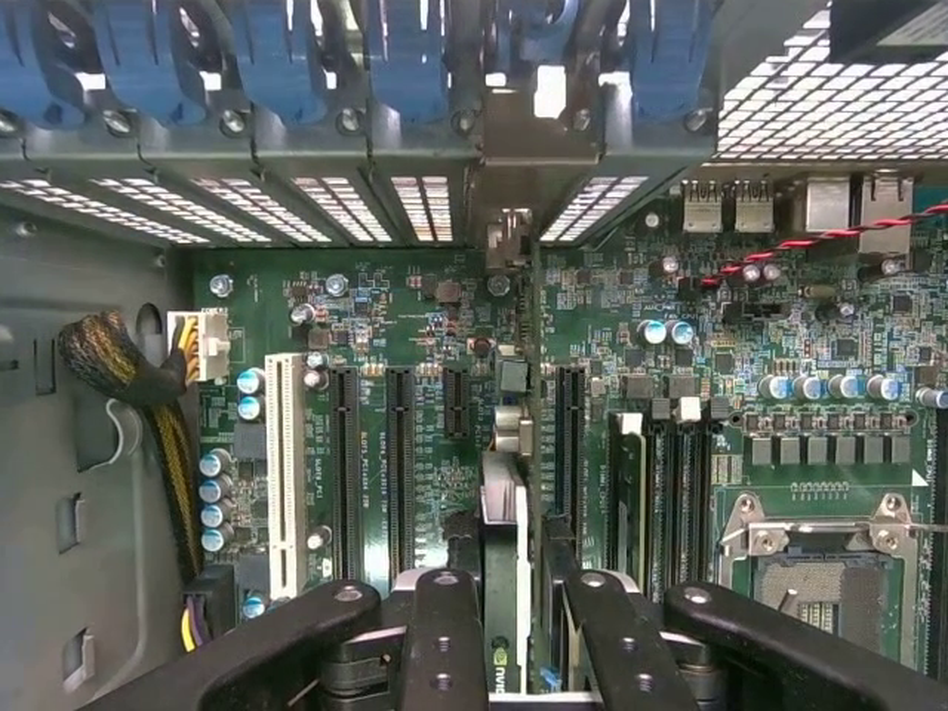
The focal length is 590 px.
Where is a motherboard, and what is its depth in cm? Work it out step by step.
Position in the image: (738, 436)
Edge pixels: (202, 386), (938, 443)
Size in pixels = √((938 - 202)² + (443 - 386)²) = 738 px
True size ≈ 27.6 cm
Depth = focal length · true size / size in pixels = 590 · 27.6 / 738 = 22.1 cm
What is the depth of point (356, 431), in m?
0.214
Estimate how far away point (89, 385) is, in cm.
16.3
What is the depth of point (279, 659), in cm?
8.4
